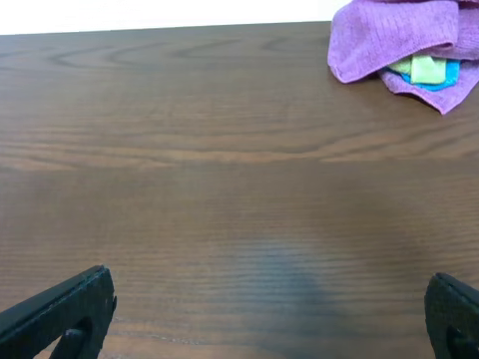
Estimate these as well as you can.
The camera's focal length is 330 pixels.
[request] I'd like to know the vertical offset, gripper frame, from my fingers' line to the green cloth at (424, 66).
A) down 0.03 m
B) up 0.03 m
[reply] B
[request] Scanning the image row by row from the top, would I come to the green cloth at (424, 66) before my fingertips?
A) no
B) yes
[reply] B
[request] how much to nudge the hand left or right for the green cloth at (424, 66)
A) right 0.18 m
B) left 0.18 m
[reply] A
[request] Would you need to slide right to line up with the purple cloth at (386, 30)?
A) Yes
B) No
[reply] A
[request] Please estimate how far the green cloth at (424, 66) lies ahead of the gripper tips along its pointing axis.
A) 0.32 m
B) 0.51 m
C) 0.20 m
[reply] A
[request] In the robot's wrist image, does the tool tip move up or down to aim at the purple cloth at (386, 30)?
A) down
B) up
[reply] B
